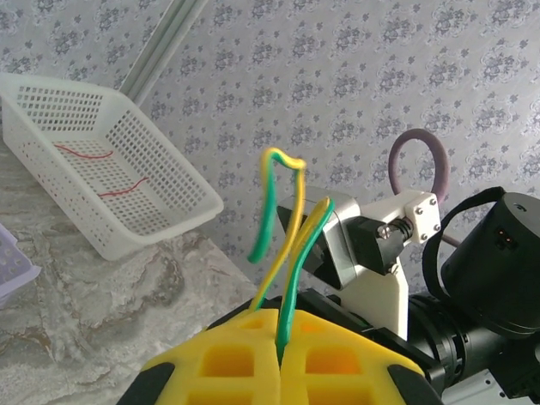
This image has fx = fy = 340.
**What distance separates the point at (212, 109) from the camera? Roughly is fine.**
75 cm.

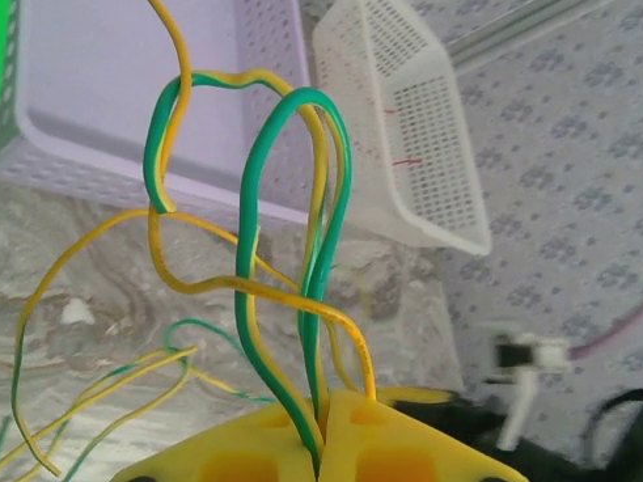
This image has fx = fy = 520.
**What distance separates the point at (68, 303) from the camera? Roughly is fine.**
33 cm.

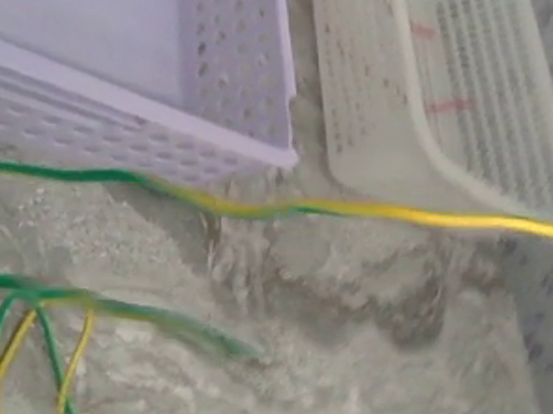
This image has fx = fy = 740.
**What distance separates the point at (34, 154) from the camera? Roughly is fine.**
36 cm.

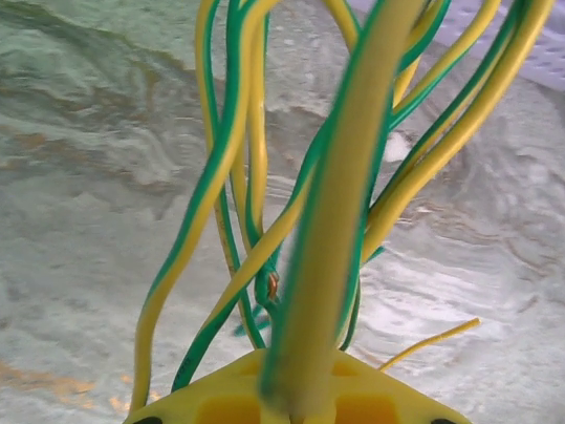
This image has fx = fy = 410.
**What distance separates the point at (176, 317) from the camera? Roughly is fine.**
17 cm.

